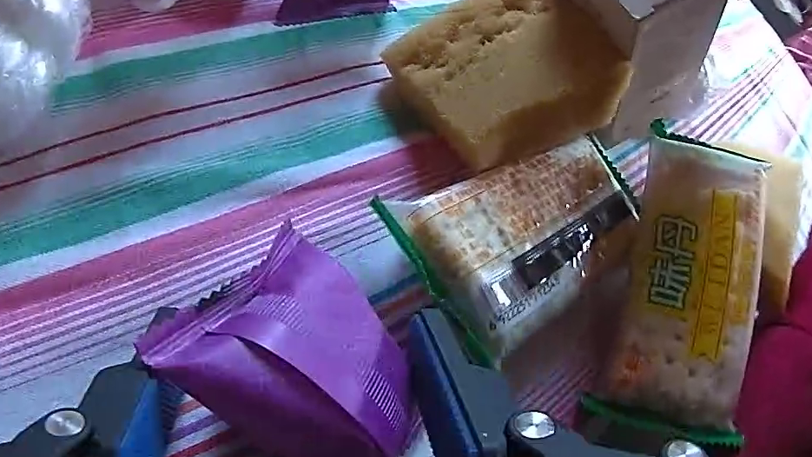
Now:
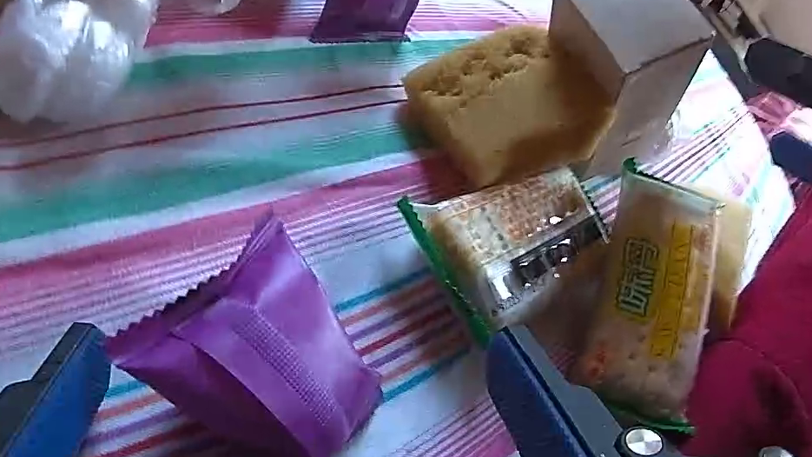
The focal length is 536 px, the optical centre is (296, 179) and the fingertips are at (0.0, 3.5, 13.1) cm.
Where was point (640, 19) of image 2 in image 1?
out of view
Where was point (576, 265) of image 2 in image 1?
[598, 255]
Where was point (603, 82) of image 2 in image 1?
[612, 32]
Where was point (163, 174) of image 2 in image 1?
[101, 196]
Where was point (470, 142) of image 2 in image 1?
[459, 120]
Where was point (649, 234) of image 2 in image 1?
[683, 208]
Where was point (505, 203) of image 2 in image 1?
[506, 189]
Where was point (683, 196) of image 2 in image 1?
[723, 159]
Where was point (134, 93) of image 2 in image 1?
[67, 110]
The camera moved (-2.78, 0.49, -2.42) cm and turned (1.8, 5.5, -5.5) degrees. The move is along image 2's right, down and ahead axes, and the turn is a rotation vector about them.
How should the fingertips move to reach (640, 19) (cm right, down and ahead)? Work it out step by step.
Match in image 1: out of view, so can't triangulate
Estimated depth ≈ 16.9 cm
Right of the camera ≈ 13.3 cm
Down from the camera ≈ -6.2 cm
Offset = (right, down, depth) - fingertips = (13.3, -6.2, 16.9) - (0.0, 3.5, 13.1) = (13.3, -9.7, 3.8) cm
If I closed now, would that point be between the fingertips? no
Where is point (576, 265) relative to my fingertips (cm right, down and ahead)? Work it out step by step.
Match in image 1: (598, 255)
Lens distortion: large, but it mostly cancels out here
Without the rotation = (598, 255) rotated by (-1.8, -5.5, 5.5) degrees = (526, 293)
Shift in x = 526 - 576 = -50 px
Pixels from centre = 526 - 296 = 230 px
Depth = (focal length * move right - pixels from centre * move ahead) / shift = (536 * (-2.78) - 230 * (-2.42)) / (-50) = (-1490.08 - (-556.6)) / (-50) = -933.48 / (-50) = 18.7 cm
Right of the camera ≈ 11.0 cm
Down from the camera ≈ 3.4 cm
Offset = (right, down, depth) - fingertips = (11.0, 3.4, 18.7) - (0.0, 3.5, 13.1) = (11.0, -0.1, 5.6) cm
If I closed now, would that point be between the fingertips? no
